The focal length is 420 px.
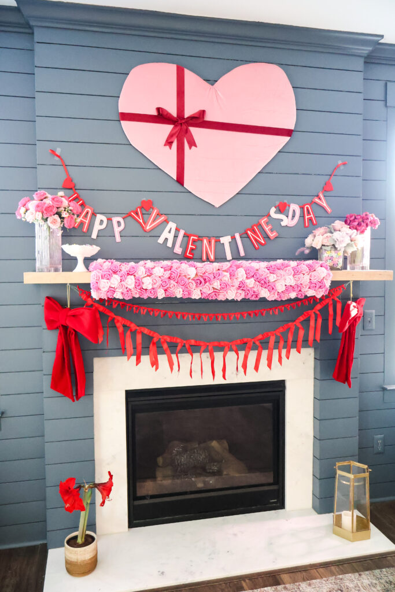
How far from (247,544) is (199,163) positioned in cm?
194

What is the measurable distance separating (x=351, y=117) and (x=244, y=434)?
187 cm

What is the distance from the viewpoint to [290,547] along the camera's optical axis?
6.83 feet

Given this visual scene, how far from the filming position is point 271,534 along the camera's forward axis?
218 centimetres

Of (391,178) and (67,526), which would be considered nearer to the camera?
(67,526)

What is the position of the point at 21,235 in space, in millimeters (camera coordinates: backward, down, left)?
(-2109, -305, 889)

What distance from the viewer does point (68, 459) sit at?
2.08 meters

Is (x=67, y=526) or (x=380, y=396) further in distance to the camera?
(x=380, y=396)

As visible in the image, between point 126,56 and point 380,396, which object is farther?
point 380,396

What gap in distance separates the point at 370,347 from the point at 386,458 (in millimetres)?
722

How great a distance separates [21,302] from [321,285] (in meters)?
1.51

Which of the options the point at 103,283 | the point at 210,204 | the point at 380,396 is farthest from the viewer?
the point at 380,396

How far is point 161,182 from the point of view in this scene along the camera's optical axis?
2109 mm

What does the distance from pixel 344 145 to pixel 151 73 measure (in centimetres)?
109

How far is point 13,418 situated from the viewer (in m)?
2.16

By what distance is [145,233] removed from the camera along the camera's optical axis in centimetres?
210

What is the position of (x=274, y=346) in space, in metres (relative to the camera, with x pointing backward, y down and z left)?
(-2.30, 0.28, -0.42)

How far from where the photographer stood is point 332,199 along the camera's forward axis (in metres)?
2.29

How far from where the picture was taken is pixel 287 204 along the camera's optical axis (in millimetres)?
2230

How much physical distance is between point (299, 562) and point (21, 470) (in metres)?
1.46

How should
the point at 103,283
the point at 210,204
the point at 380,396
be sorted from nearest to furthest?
1. the point at 103,283
2. the point at 210,204
3. the point at 380,396

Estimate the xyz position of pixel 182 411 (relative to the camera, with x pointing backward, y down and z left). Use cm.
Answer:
(-229, 63, 8)

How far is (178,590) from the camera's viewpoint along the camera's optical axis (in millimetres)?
1831
